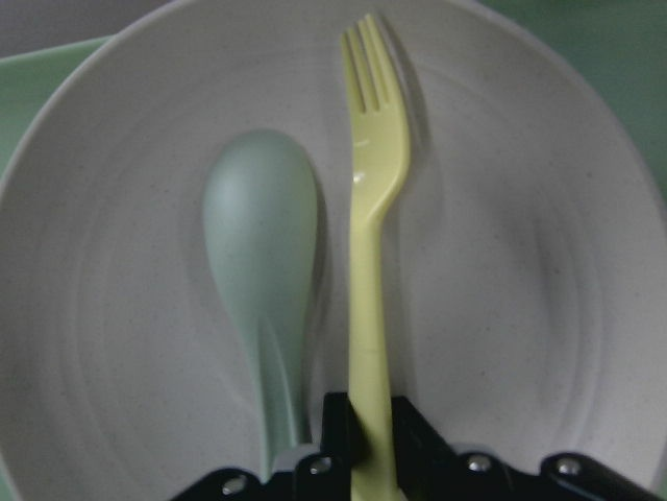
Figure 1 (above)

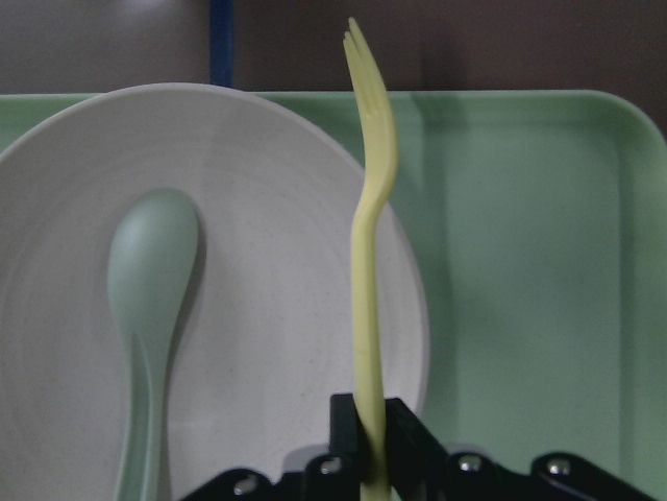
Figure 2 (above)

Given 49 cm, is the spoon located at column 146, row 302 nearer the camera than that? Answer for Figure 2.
Yes
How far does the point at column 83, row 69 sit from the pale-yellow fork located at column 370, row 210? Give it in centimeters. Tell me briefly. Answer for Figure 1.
It's about 9.7 cm.
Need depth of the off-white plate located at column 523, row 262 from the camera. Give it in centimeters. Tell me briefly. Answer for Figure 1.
15.2 cm.
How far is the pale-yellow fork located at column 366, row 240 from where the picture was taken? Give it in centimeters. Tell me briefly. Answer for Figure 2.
Roughly 15.6 cm from the viewpoint.
